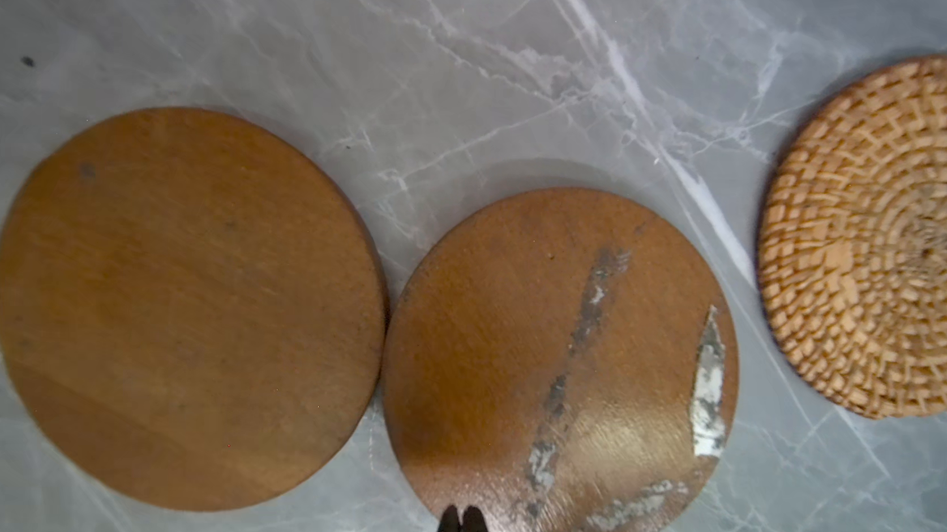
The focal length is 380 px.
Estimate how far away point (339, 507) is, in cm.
12.9
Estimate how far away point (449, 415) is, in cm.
11.6
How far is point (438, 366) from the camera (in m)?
0.114
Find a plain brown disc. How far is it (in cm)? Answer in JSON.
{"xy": [186, 310], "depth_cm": 11.1}
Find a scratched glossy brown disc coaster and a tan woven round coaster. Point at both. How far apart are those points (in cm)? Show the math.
Scratched glossy brown disc coaster: at (556, 375), depth ≈ 11.5 cm
Tan woven round coaster: at (897, 239), depth ≈ 12.0 cm
Difference across the image ≈ 11.6 cm
Depth difference = 12.0 − 11.5 = 0.5 cm
Total distance = √(difference across the image² + depth difference²) = √(11.6² + 0.5²) = 11.6 cm
